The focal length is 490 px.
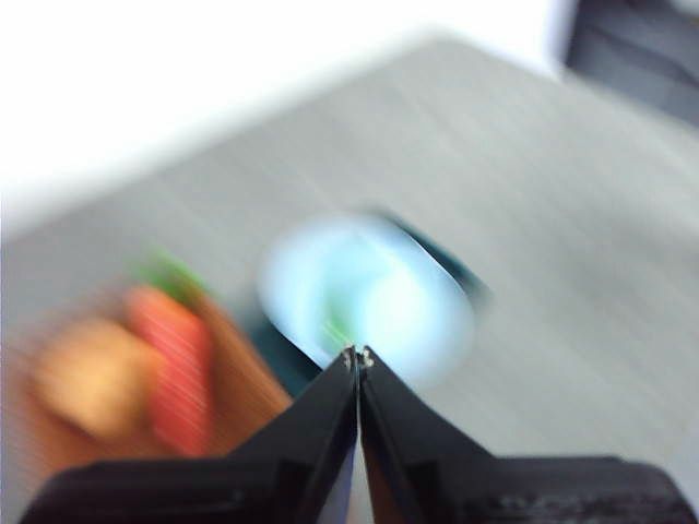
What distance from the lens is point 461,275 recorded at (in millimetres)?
602

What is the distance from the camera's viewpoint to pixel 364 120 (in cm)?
80.5

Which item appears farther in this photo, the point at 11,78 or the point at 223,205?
the point at 223,205

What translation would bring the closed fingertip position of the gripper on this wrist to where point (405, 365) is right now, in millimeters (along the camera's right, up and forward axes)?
(49, -78, 394)

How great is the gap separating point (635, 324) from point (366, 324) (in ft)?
1.00

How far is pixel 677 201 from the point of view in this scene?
0.70 m

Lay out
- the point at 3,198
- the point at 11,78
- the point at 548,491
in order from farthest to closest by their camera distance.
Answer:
the point at 3,198
the point at 11,78
the point at 548,491

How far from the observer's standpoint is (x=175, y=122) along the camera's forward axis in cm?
73.1

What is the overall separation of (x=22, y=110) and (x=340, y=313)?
437 mm

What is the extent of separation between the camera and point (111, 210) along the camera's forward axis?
660 millimetres

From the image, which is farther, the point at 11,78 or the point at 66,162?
the point at 66,162

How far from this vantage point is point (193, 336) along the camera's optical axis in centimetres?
49.5

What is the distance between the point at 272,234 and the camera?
0.64m

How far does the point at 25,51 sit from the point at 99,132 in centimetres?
13.1

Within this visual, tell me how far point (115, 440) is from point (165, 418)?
0.176 ft

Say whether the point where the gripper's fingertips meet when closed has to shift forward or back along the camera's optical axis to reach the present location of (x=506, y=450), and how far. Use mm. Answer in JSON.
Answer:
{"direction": "forward", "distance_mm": 340}

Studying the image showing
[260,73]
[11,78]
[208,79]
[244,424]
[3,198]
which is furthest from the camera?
[260,73]

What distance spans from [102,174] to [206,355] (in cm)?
35.3

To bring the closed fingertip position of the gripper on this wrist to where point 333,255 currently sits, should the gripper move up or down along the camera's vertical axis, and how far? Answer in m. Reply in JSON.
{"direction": "up", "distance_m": 0.038}

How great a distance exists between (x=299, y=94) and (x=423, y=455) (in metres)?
0.83

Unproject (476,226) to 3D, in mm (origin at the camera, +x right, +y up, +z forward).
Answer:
(159, 48, 660)

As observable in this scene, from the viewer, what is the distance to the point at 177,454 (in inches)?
17.73

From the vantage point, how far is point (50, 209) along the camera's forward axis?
657 mm

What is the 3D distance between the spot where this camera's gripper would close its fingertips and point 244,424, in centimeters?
38.3

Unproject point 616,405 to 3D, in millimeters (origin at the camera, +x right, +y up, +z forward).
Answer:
(258, -143, 496)

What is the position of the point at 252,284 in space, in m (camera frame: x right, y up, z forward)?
(-0.124, -0.026, 0.587)
